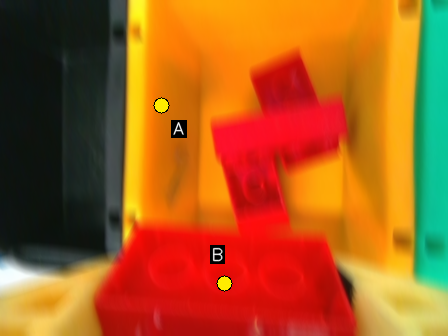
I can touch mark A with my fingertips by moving 1.3 inches left, 1.6 inches up and 2.9 inches forward.
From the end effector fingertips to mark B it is 0.7 inches.
